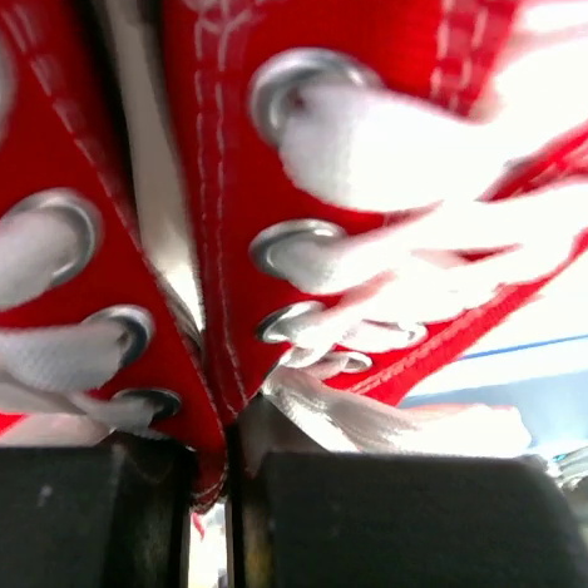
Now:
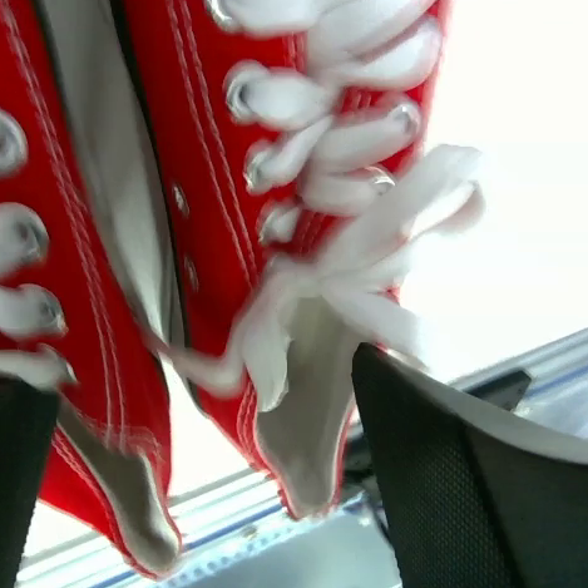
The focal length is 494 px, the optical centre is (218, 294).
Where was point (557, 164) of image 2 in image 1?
out of view
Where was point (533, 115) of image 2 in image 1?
out of view
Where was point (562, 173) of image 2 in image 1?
out of view
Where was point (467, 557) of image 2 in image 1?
on the gripper
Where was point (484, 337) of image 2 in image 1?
out of view
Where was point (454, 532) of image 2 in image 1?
on the gripper
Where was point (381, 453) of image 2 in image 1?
on the gripper
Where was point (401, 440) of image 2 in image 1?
on the gripper
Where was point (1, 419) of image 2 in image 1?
on the gripper
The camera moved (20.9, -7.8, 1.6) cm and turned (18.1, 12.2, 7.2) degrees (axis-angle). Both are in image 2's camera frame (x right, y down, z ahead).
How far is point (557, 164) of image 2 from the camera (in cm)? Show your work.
Same point in image 1: out of view, so can't triangulate
Depth ≈ 23.4 cm
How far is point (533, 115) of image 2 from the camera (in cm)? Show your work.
Same point in image 1: out of view, so can't triangulate
Depth ≈ 20.6 cm
